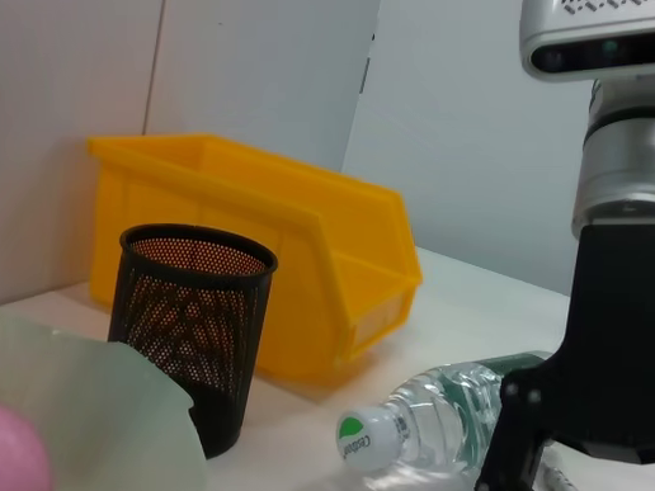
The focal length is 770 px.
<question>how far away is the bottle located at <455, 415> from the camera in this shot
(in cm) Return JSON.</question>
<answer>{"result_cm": 41.6}</answer>
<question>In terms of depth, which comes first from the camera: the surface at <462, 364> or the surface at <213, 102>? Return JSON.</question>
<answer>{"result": "surface at <462, 364>"}</answer>
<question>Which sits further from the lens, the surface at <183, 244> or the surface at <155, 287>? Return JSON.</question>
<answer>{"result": "surface at <183, 244>"}</answer>
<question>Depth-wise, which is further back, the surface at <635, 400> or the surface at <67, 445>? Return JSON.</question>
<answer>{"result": "surface at <67, 445>"}</answer>
